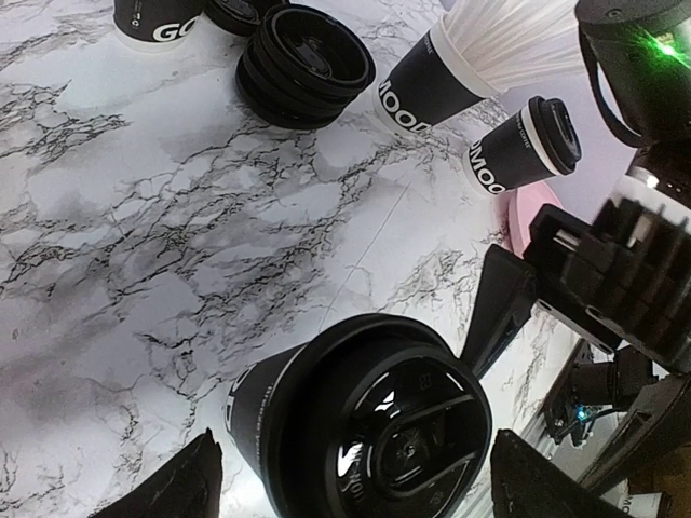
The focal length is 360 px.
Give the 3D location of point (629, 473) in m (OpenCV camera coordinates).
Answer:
(0.106, 0.079, 0.096)

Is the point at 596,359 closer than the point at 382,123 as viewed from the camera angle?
No

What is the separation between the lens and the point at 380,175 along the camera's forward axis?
0.309 metres

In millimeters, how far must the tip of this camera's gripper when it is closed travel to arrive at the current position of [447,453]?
40

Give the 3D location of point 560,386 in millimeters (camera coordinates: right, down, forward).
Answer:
(275, 159, 411)

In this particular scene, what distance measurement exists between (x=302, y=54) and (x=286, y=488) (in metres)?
0.255

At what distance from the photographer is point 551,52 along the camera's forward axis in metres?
0.250

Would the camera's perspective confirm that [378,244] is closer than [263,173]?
No

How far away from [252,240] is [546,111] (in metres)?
0.302

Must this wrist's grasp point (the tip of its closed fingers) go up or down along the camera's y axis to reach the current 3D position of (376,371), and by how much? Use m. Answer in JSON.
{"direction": "up", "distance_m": 0.023}

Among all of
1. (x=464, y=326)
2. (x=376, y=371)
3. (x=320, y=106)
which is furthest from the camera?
(x=464, y=326)

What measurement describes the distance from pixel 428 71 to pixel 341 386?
0.870 ft

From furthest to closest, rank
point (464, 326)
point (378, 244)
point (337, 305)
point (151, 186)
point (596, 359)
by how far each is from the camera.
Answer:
point (596, 359) > point (464, 326) > point (378, 244) > point (337, 305) > point (151, 186)

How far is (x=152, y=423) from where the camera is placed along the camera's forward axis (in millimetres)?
163

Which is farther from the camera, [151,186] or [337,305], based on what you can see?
[337,305]

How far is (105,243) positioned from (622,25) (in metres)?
0.259

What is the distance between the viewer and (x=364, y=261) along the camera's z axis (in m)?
0.274

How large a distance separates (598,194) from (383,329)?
24.22 inches

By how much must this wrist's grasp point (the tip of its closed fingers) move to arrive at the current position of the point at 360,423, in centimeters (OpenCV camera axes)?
(0.1, -0.8, 0.4)

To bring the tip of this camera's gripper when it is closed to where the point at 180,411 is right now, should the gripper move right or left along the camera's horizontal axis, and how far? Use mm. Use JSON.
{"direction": "left", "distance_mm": 95}

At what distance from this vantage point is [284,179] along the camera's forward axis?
0.823 ft

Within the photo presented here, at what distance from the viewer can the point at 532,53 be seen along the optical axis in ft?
0.837

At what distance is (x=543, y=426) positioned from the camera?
38.0 centimetres

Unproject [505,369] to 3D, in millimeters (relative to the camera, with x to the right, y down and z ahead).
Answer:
(162, 109, 352)

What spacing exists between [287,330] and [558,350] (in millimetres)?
396

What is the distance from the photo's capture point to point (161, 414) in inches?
6.59

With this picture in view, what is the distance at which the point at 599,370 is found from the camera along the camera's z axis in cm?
40.4
